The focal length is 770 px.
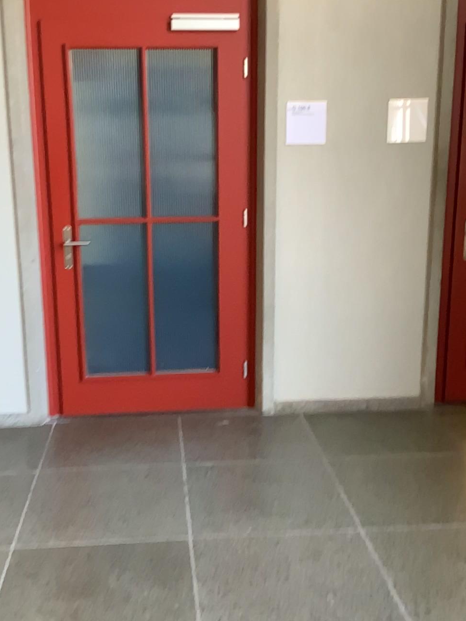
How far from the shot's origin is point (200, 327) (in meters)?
4.31

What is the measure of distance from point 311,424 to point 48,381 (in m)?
1.47

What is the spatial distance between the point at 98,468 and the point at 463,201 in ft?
7.98

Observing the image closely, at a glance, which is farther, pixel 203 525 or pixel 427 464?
pixel 427 464

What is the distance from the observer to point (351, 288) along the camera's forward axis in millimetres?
4268

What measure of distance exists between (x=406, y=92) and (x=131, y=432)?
2312 millimetres

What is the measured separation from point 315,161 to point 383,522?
1.91m

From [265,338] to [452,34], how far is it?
189cm

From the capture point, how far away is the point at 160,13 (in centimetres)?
389

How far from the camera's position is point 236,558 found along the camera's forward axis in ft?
9.45

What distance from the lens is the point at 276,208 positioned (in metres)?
4.09

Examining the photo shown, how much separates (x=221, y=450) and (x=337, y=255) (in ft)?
4.04

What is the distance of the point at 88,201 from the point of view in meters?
4.07

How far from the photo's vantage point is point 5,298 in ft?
13.3

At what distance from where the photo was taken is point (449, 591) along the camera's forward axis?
8.82 feet

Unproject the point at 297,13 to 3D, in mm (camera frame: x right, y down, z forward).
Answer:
(328, -1509, 3895)

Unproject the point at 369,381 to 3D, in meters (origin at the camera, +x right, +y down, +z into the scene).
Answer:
(0.78, 0.41, 4.42)

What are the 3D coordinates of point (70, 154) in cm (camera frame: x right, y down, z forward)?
(-85, -82, 399)

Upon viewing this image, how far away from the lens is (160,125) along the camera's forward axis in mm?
4029
